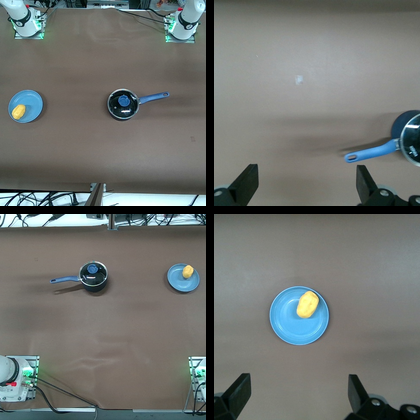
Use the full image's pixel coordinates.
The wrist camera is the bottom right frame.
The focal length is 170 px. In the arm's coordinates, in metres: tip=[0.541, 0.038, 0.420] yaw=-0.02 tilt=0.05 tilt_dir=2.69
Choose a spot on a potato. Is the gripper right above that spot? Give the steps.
Potato: pixel (307, 304)
Where the gripper would land: (313, 323)
Error right in the image ≈ -0.017 m
Error up in the image ≈ 0.066 m
Image right, in the arm's axes = (cos(yaw), sin(yaw)) = (cos(-0.02), sin(-0.02)) = (1.000, -0.020)
Image up, in the arm's axes = (-sin(yaw), cos(yaw)) = (0.020, 1.000)
Move = error right × image right + error up × image up = -0.017 × (1.000, -0.020) + 0.066 × (0.020, 1.000) = (-0.016, 0.066) m
Goal = tip + move = (0.541, 0.038) + (-0.016, 0.066) = (0.525, 0.104) m
Length of the move = √((-0.016)² + 0.066²) = 0.068 m
Lined up (within 0.02 m)? 0.068 ≥ 0.02, so no
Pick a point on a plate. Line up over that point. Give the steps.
Plate: pixel (289, 328)
Where the gripper would land: (313, 323)
Error right in the image ≈ -0.085 m
Error up in the image ≈ -0.017 m
Image right, in the arm's axes = (cos(yaw), sin(yaw)) = (cos(-0.02), sin(-0.02)) = (1.000, -0.020)
Image up, in the arm's axes = (-sin(yaw), cos(yaw)) = (0.020, 1.000)
Move = error right × image right + error up × image up = -0.085 × (1.000, -0.020) + (-0.017) × (0.020, 1.000) = (-0.085, -0.015) m
Goal = tip + move = (0.541, 0.038) + (-0.085, -0.015) = (0.456, 0.023) m
Length of the move = √((-0.085)² + (-0.015)²) = 0.086 m
Already lined up (within 0.02 m)? 0.086 ≥ 0.02, so no
